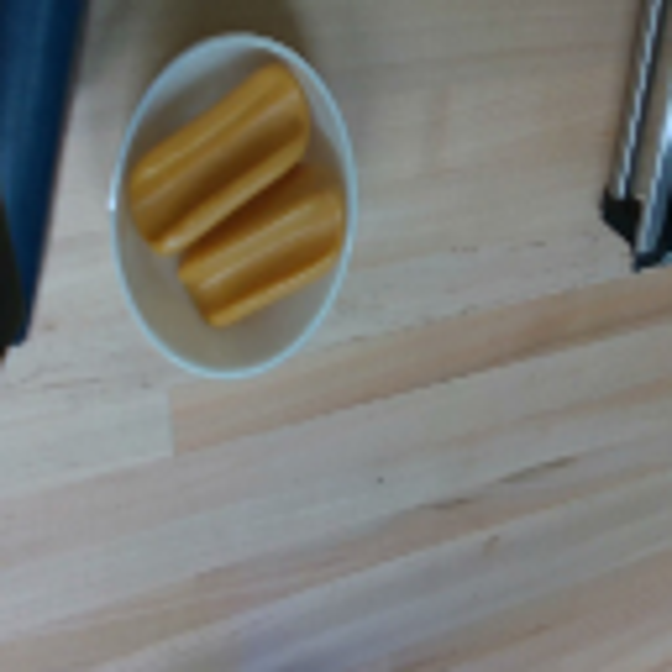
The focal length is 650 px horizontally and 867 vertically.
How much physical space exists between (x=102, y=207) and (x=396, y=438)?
21.7 cm

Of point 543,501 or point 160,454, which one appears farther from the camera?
point 543,501

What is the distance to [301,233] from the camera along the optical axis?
30.4 centimetres

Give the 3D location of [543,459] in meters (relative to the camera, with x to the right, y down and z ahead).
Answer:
(0.154, 0.070, 0.488)

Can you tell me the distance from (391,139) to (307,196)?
2.99 inches

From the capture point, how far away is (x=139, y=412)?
0.36m

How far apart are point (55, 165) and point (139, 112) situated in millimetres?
97

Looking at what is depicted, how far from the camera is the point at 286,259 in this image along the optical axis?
0.31 metres

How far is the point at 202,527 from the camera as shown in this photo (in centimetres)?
41.0

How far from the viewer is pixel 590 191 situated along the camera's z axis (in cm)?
40.7

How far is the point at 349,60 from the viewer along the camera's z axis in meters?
0.33

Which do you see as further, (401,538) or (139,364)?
(401,538)

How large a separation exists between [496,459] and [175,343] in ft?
0.86

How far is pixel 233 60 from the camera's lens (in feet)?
0.98

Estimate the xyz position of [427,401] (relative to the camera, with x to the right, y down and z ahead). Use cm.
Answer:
(6.0, 3.4, 43.0)

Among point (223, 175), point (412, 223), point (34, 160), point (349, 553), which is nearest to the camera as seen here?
point (34, 160)

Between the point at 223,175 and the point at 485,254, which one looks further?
the point at 485,254

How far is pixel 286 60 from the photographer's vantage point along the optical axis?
0.29 m

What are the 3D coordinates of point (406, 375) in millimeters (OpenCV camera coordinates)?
(45, 20, 417)

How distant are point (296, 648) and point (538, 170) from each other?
301mm

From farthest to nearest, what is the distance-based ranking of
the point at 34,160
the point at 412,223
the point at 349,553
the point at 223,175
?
the point at 349,553 → the point at 412,223 → the point at 223,175 → the point at 34,160

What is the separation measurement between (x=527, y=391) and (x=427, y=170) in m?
0.16

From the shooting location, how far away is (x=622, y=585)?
584 millimetres
